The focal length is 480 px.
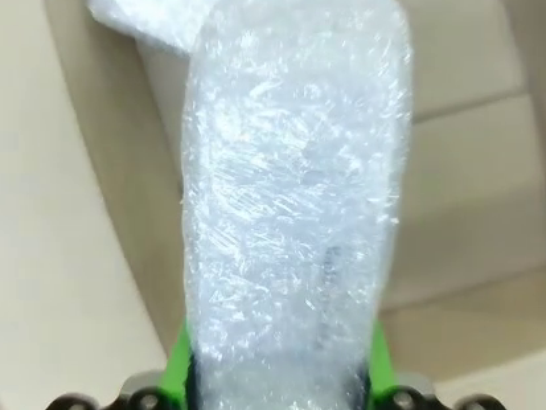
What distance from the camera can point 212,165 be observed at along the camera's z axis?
0.361ft

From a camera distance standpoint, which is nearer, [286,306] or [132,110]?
[286,306]

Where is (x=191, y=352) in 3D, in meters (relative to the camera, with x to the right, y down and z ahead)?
(-0.022, 0.039, 0.121)

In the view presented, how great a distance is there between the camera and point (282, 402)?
0.399 ft

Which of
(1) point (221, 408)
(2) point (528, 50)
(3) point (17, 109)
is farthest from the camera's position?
(2) point (528, 50)

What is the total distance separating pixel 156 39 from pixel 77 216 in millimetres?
99

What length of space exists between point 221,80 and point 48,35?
0.150 metres

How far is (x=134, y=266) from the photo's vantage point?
0.233 m

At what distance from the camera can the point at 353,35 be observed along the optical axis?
0.100m

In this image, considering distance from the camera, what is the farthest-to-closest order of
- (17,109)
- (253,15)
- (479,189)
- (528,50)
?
(479,189) > (528,50) > (17,109) > (253,15)

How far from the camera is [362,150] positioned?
10.6 cm

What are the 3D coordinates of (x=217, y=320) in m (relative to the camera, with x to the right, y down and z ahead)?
(-0.014, 0.029, 0.118)

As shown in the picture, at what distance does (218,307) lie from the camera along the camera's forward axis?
0.385ft

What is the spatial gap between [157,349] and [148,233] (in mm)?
64

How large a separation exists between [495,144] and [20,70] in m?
0.284

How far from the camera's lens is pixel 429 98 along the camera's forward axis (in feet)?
0.949

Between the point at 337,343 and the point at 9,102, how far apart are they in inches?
7.69

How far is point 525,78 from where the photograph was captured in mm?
278

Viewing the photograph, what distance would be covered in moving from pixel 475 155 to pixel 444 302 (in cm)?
10.1

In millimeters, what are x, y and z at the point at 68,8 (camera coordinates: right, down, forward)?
(-108, -105, 224)

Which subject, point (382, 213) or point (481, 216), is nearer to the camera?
point (382, 213)

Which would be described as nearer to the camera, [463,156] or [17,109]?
[17,109]

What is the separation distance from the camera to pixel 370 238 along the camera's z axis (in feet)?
0.365
